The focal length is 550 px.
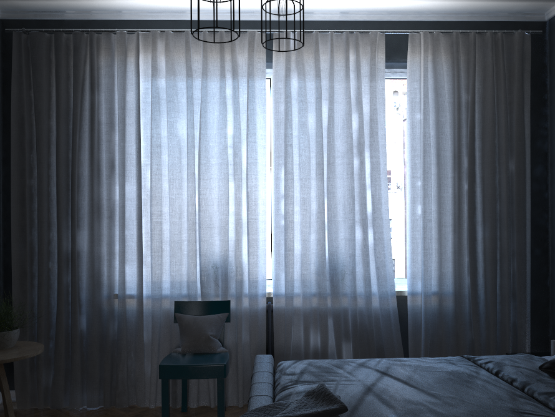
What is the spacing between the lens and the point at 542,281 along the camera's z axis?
14.2 feet

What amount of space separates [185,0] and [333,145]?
1530 mm

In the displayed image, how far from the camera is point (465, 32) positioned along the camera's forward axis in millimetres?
4158

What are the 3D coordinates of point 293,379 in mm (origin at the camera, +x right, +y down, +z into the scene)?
(77, 829, 2654)

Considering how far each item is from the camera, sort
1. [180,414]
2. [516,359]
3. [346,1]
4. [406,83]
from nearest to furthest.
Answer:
1. [516,359]
2. [180,414]
3. [346,1]
4. [406,83]

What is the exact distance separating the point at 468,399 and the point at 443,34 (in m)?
2.89

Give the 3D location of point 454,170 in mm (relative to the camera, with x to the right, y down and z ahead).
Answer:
(1334, -283, 4136)

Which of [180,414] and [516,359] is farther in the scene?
[180,414]

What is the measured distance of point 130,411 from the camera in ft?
13.1

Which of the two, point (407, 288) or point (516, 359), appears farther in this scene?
point (407, 288)

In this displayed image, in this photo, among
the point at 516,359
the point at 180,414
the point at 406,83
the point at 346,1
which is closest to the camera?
the point at 516,359

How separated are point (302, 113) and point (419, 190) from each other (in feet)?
3.43

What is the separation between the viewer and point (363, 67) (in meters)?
4.18

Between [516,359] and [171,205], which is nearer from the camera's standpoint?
[516,359]

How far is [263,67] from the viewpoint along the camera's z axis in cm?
416

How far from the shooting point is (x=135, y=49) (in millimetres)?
4163

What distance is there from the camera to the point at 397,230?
4549 millimetres

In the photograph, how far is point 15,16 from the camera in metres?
4.36

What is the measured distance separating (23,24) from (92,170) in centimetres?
132

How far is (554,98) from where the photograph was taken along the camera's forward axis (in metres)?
4.30

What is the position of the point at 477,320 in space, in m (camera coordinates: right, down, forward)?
(1.49, 0.83, 4.06)

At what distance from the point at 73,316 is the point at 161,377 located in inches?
40.3

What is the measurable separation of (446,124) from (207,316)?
2.24 m
